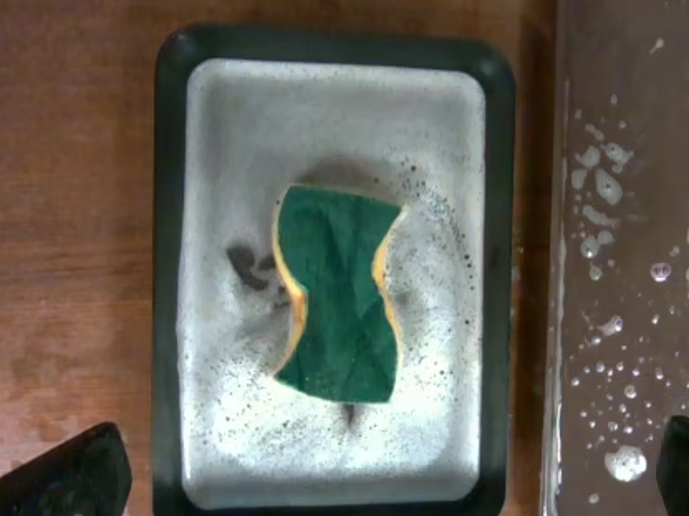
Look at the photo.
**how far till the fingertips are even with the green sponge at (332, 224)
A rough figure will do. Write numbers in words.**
Nineteen centimetres

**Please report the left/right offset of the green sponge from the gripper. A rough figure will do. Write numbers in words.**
Left by four centimetres

